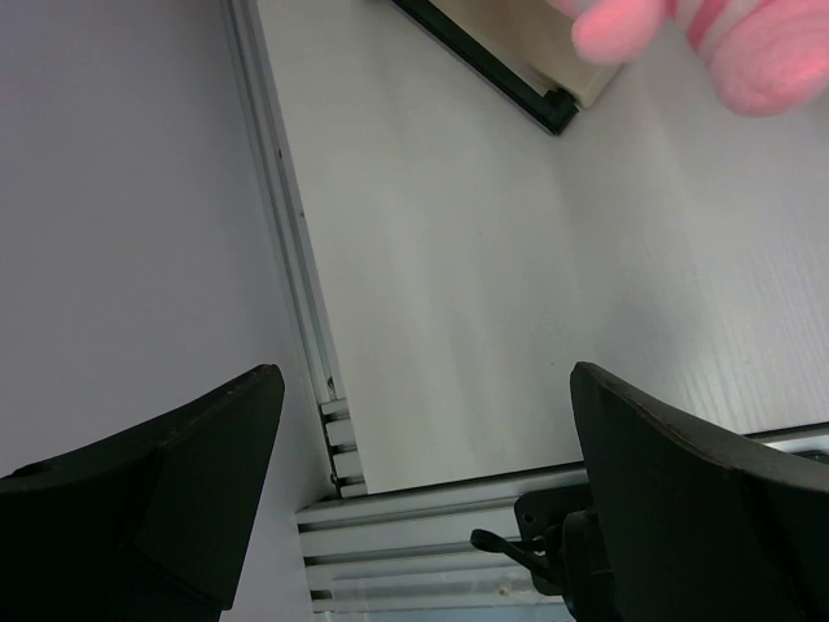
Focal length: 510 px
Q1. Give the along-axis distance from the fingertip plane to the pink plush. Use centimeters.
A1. Still 9.4 cm.

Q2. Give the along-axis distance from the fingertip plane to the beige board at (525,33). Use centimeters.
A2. Still 29.7 cm.

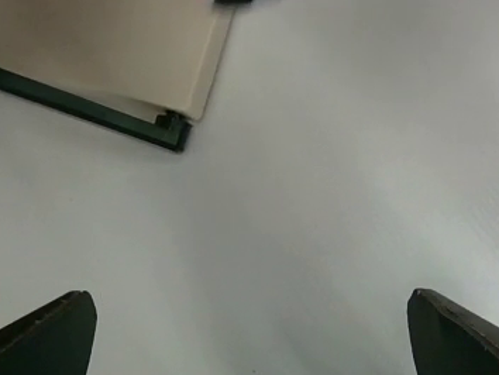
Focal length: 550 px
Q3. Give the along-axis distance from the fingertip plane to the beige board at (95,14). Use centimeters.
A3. Still 31.2 cm.

